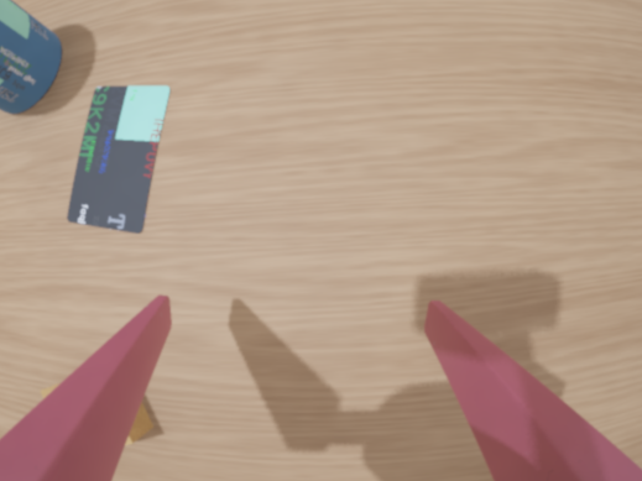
**Which is nearer to the fingertips of the gripper, the card or the point at (173, 26)?**
the card

**How far must the jaws travel forward to reach the level of the point at (360, 223)? Give it in cm. No need to be exact.**
roughly 5 centimeters

**Fingertips to the point at (219, 178), what's the distance? Give it in cm. No need to be exact.**
roughly 9 centimeters

**From the wrist camera, does the point at (360, 223) show up left or right of the gripper?**
right

**The point at (360, 223): how far above or below the gripper axis, as the wrist camera sees it? Give it in cm. No need to be exact.**
2 centimeters up

